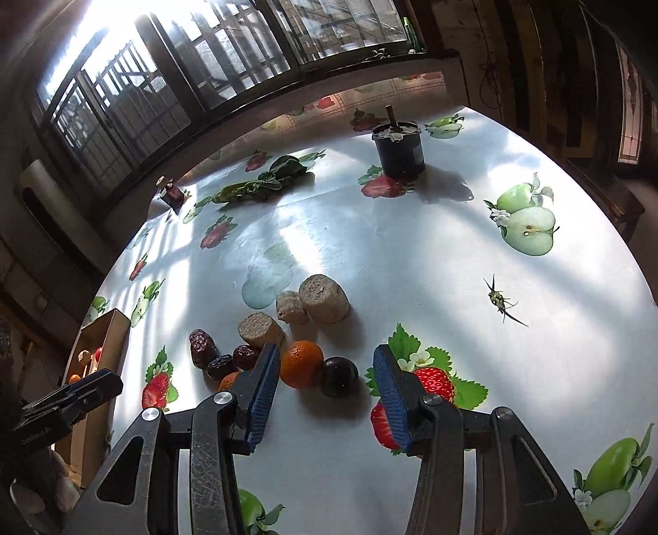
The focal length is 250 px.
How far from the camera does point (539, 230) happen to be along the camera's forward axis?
15.9 cm

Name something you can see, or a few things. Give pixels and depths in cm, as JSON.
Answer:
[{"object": "dark plum", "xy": [340, 376], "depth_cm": 14.8}, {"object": "orange", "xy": [300, 368], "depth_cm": 15.3}, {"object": "table", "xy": [411, 256], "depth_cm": 20.9}]

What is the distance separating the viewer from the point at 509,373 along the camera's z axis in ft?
0.40

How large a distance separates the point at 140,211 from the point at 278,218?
5.708ft

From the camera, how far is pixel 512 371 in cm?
12.1

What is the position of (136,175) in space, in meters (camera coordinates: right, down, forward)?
(-1.315, -0.761, 1.276)

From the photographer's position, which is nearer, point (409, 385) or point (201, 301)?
point (409, 385)

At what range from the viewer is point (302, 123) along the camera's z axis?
19.40 inches

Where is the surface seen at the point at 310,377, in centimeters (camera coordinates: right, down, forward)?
(-0.9, 5.9, 15.3)

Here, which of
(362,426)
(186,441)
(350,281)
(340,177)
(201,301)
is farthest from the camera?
(340,177)

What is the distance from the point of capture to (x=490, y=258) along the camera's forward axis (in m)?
0.18

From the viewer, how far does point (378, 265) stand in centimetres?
21.6

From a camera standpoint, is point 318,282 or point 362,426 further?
point 318,282

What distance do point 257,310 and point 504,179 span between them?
0.984ft

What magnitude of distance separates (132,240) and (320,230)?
62.5cm

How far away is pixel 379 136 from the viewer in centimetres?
26.4

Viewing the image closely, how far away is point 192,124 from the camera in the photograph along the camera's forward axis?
111.2cm

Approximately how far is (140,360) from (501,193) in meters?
0.48
